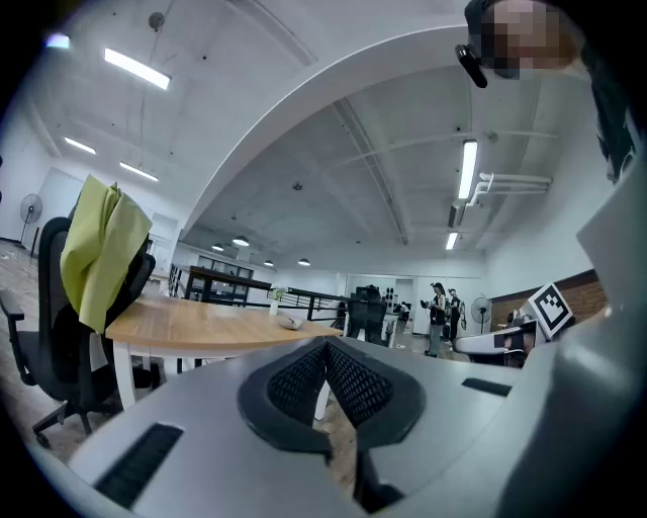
Pick the nearer of the spot at [341, 270] and the spot at [286, 221].
Should be the spot at [286, 221].

Estimate the true distance between the spot at [400, 210] and the spot at [192, 332]. Give it in meters.
The distance is about 4.45m.

the spot at [404, 199] further than 1.9m from cam
True or false?
True.

What's the distance between the spot at [404, 199] and the spot at [286, 221]? Give it in meters.
It comes to 3.88m.

What's the 3D distance the spot at [341, 270] to the spot at [309, 181]? Give it in meters.
I'd say 3.77m.

which is deeper the spot at [309, 181] or the spot at [192, 332]
The spot at [309, 181], it's more distant.

